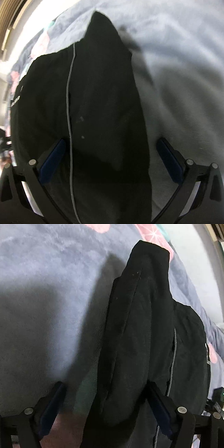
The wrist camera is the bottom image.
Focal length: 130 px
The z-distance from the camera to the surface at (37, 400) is 9.0 cm.
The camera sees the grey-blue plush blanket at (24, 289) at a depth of 9.2 cm.
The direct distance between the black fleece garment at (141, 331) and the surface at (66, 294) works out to 8.0 cm.
